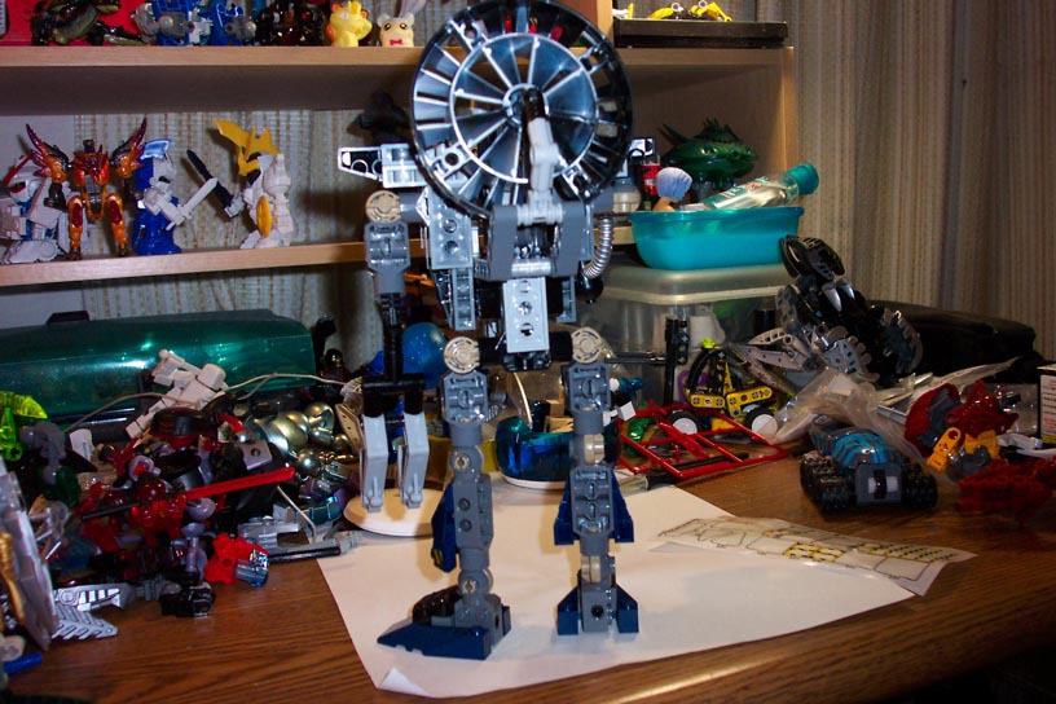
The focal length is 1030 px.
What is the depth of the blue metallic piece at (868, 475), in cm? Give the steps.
Edge pixels: (800, 483), (935, 478)
True size ≈ 7.6 cm
Size in the image = √((935 − 800)² + (483 − 478)²) = 135 px
Depth = focal length × true size ÷ size in the image = 1030 × 7.6 ÷ 135 = 58.0 cm
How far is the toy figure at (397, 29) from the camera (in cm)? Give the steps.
Edge pixels: (378, 31), (414, 31)
True size ≈ 3.1 cm
Size in the image = 414 − 378 = 36 px
Depth = focal length × true size ÷ size in the image = 1030 × 3.1 ÷ 36 = 88.7 cm
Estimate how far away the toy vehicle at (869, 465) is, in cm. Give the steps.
Edge pixels: (800, 484), (935, 478)
True size ≈ 7.6 cm
Size in the image = √((935 − 800)² + (484 − 478)²) = 135 px
Depth = focal length × true size ÷ size in the image = 1030 × 7.6 ÷ 135 = 58.0 cm
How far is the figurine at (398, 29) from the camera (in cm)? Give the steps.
Edge pixels: (378, 31), (414, 31)
True size ≈ 3.1 cm
Size in the image = 414 − 378 = 36 px
Depth = focal length × true size ÷ size in the image = 1030 × 3.1 ÷ 36 = 88.7 cm
